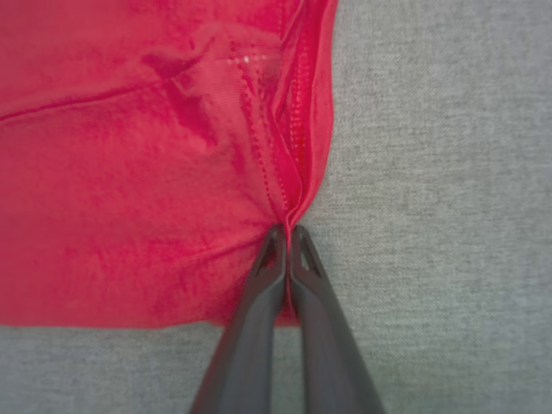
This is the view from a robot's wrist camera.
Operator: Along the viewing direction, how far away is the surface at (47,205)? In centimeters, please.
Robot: Depth: 9.6 cm.
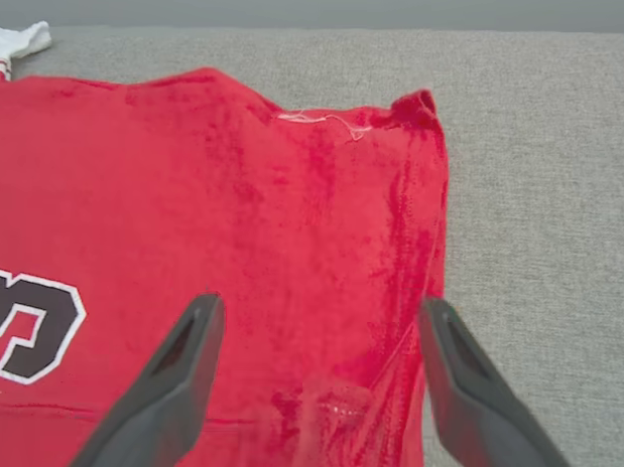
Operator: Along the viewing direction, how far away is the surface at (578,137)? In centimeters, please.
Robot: Depth: 23.8 cm.
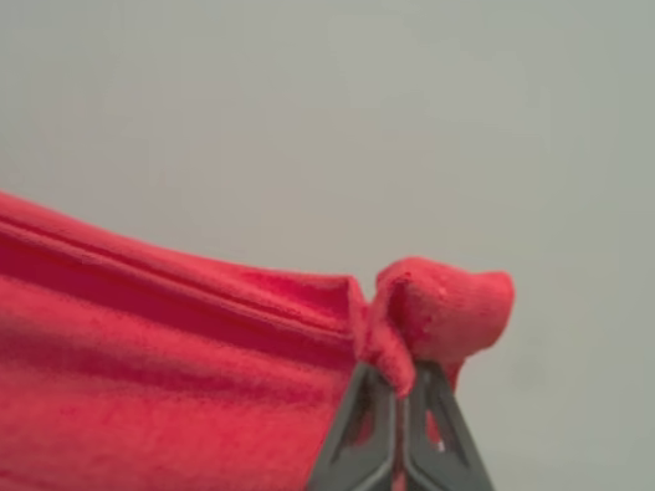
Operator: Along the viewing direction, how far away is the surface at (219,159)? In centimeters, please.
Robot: Depth: 39.2 cm.
